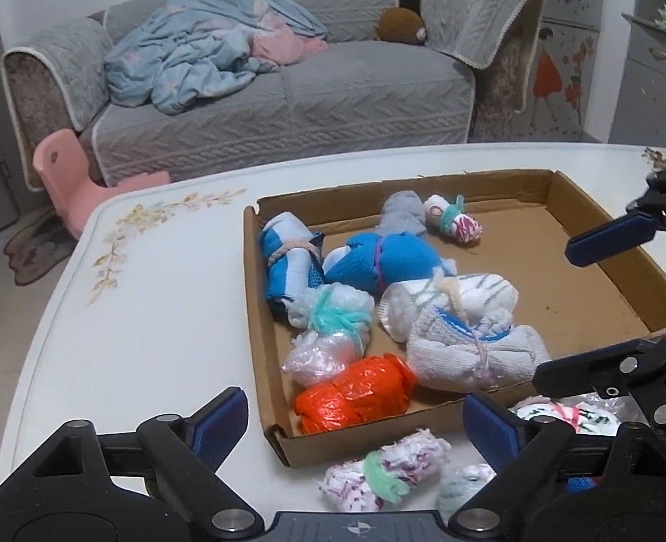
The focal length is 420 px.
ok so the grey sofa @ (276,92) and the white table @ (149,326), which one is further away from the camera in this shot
grey sofa
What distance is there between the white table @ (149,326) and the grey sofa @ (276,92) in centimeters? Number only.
94.3
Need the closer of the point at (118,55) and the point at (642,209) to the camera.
point at (642,209)
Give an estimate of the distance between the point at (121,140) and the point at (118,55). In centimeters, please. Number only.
39.6
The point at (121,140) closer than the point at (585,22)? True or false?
true
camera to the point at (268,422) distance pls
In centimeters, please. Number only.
20.5
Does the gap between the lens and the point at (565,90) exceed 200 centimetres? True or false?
false
